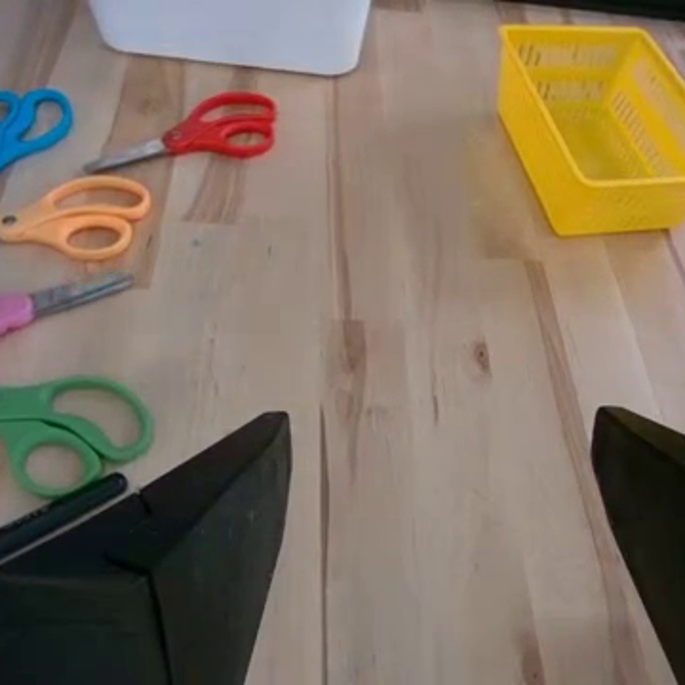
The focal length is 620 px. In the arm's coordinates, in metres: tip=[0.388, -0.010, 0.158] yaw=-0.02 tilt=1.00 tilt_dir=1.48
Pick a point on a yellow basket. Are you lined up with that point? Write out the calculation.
Yellow basket: pixel (623, 145)
Where the gripper would land if lowered straight down: (383, 636)
Gap right in the picture ≈ 0.166 m
Gap up in the picture ≈ 0.320 m
Picture right, in the arm's axes = (cos(yaw), sin(yaw)) = (cos(-0.02), sin(-0.02)) = (1.000, -0.020)
Picture up, in the arm's axes = (-sin(yaw), cos(yaw)) = (0.020, 1.000)
Move = gap right × picture right + gap up × picture up = 0.166 × (1.000, -0.020) + 0.320 × (0.020, 1.000) = (0.172, 0.317) m
Goal = tip + move = (0.388, -0.010) + (0.172, 0.317) = (0.560, 0.307) m
Length of the move = √(0.172² + 0.317²) = 0.361 m
Lined up (within 0.02 m)? 0.361 ≥ 0.02, so no
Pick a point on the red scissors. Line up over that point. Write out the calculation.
Red scissors: pixel (204, 134)
Where the gripper would land if lowered straight down: (383, 636)
Gap right in the picture ≈ -0.117 m
Gap up in the picture ≈ 0.278 m
Picture right, in the arm's axes = (cos(yaw), sin(yaw)) = (cos(-0.02), sin(-0.02)) = (1.000, -0.020)
Picture up, in the arm's axes = (-sin(yaw), cos(yaw)) = (0.020, 1.000)
Move = gap right × picture right + gap up × picture up = -0.117 × (1.000, -0.020) + 0.278 × (0.020, 1.000) = (-0.111, 0.280) m
Goal = tip + move = (0.388, -0.010) + (-0.111, 0.280) = (0.277, 0.270) m
Length of the move = √((-0.111)² + 0.280²) = 0.301 m
Already lined up (within 0.02 m)? 0.301 ≥ 0.02, so no
